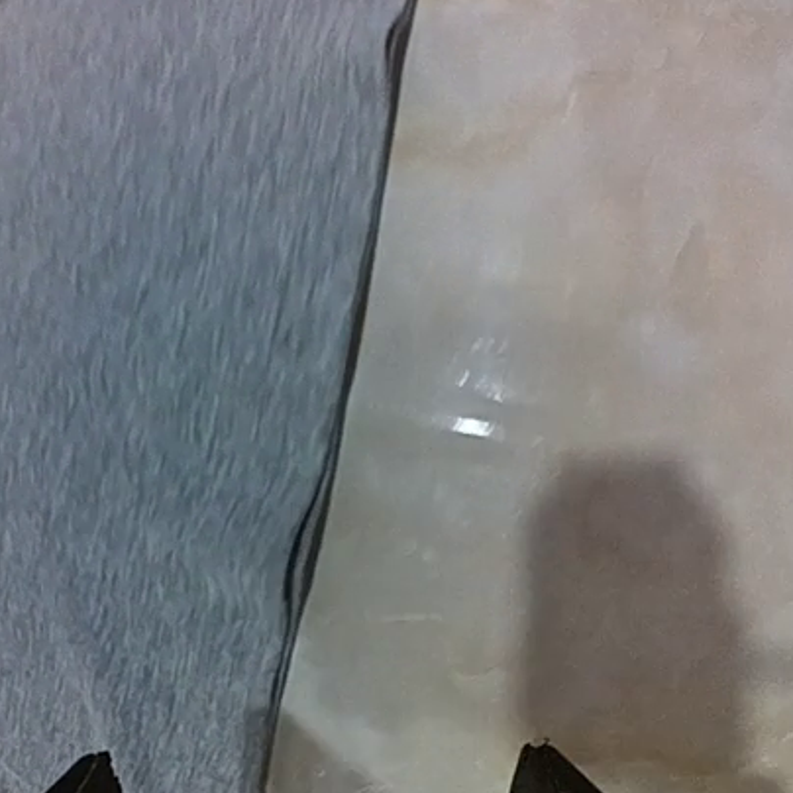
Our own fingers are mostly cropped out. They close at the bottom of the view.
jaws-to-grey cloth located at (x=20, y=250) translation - Left: 8.5 cm, up: 6.4 cm and forward: 12.3 cm.
